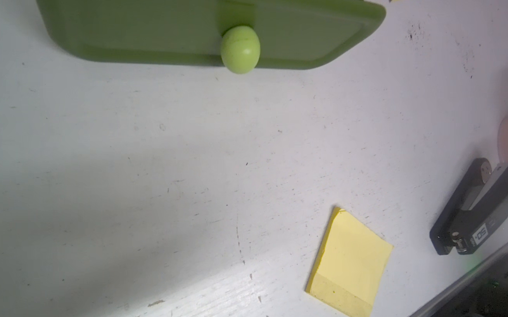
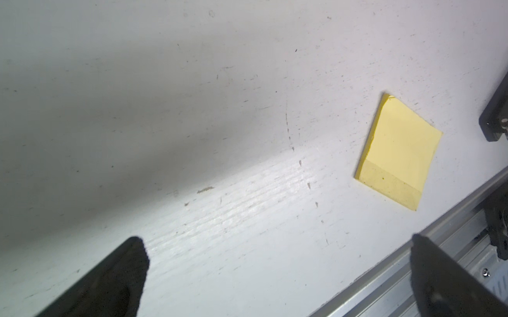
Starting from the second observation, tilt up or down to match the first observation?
Up.
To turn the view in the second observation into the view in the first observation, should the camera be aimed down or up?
Up.
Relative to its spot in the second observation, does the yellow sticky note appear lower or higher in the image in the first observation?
Lower.
